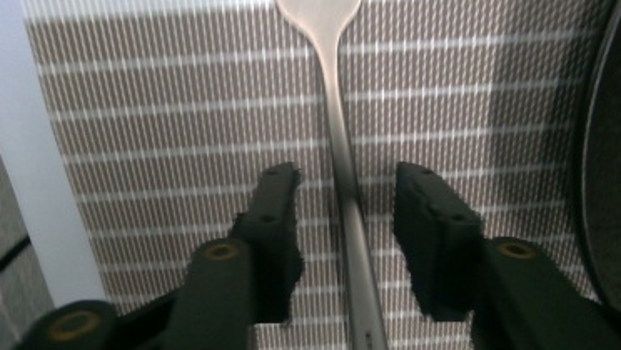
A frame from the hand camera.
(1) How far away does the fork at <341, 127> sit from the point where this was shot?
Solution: ~10.5 cm
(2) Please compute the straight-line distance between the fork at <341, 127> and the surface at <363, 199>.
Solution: ~2.6 cm
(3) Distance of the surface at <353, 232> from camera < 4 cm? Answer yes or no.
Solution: no
